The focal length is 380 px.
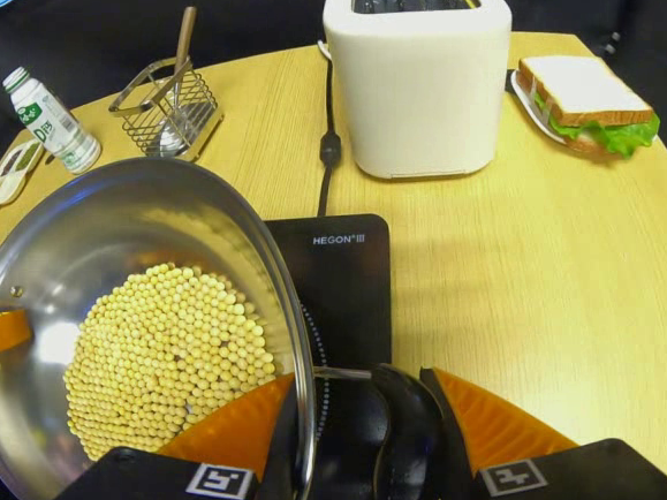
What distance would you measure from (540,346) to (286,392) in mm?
181

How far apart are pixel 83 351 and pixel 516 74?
500mm

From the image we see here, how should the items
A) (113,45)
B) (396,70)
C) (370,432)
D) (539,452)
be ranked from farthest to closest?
(113,45) → (396,70) → (370,432) → (539,452)

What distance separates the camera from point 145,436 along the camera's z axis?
0.18 meters

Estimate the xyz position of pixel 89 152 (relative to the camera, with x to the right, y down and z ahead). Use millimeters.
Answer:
(-364, -150, 444)

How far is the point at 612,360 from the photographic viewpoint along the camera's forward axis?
19.3cm

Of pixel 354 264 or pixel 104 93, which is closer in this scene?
pixel 354 264

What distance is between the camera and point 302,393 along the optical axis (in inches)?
4.43

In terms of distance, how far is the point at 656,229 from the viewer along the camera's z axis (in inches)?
8.87

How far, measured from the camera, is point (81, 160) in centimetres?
43.8

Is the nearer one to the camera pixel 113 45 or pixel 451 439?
pixel 451 439

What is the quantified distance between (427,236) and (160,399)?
229 mm

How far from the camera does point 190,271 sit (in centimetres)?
22.4

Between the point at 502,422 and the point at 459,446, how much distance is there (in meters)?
0.02

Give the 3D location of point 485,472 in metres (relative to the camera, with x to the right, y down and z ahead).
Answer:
(0.033, 0.059, 0.065)

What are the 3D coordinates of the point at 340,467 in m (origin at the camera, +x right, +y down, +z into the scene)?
(0.001, 0.133, 0.168)

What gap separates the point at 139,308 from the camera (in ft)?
0.74

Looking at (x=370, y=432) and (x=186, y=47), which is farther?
(x=186, y=47)

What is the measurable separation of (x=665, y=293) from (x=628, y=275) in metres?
0.04

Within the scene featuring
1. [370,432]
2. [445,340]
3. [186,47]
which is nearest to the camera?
[370,432]

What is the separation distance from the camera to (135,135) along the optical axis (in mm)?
366

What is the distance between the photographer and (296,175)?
0.35 metres

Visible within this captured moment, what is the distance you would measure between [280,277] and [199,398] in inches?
4.54
